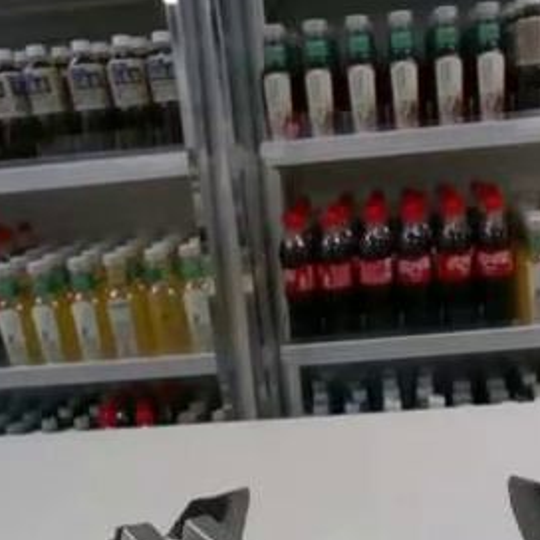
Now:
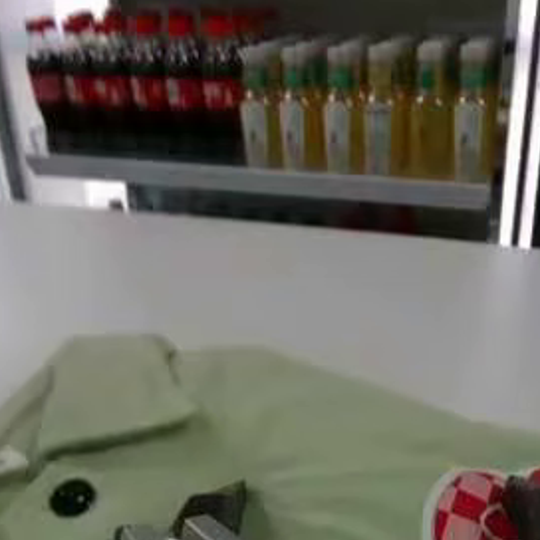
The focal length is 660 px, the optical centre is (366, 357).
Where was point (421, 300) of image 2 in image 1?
[80, 488]
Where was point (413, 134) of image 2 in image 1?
[155, 319]
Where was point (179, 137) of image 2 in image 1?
out of view
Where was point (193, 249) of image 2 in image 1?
out of view
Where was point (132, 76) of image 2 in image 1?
out of view
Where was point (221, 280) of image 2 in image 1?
out of view
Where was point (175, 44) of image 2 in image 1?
out of view
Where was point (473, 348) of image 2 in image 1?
[101, 522]
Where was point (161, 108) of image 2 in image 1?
out of view
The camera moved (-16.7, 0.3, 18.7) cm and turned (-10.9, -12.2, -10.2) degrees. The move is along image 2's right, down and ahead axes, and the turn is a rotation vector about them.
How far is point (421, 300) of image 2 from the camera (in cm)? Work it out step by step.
In image 1: (80, 488)
Lens distortion: small
Corrected for the turn = (80, 488) rotated by (10.9, 12.2, 10.2) degrees = (231, 320)
Parallax in x = 231 - 421 = -190 px
Pixels from centre = 231 - 366 = -135 px
Depth = (focal length · move right - pixels from centre · move ahead) / parallax = (660 · (-16.7) - (-135) · 18.7) / (-190) = (-11022 - (-2524.5)) / (-190) = -8497.5 / (-190) = 44.7 cm
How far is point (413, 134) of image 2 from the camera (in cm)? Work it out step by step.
In image 1: (155, 319)
Lens distortion: small
Corrected for the turn = (155, 319) rotated by (10.9, 12.2, 10.2) degrees = (318, 170)
Parallax in x = 318 - 413 = -95 px
Pixels from centre = 318 - 366 = -48 px
Depth = (focal length · move right - pixels from centre · move ahead) / parallax = (660 · (-16.7) - (-48) · 18.7) / (-95) = (-11022 - (-897.6)) / (-95) = -10124.4 / (-95) = 106.6 cm
